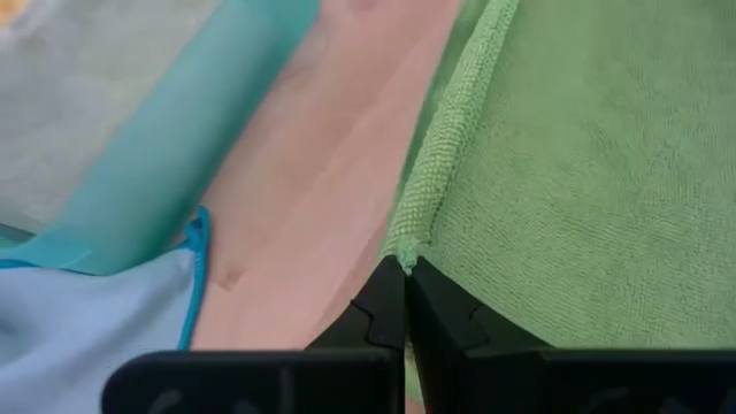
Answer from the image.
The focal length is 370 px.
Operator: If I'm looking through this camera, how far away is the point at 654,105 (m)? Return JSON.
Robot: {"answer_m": 0.189}
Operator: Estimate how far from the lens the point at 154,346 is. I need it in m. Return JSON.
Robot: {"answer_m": 0.173}
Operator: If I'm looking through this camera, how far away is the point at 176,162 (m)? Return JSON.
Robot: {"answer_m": 0.193}
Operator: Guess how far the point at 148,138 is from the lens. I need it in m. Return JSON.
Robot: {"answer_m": 0.177}
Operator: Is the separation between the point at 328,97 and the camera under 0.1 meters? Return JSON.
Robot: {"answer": false}
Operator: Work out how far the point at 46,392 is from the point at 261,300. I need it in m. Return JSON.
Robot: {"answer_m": 0.098}
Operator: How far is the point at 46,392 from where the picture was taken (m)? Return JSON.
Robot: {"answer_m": 0.163}
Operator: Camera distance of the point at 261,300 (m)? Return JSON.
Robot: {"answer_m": 0.182}
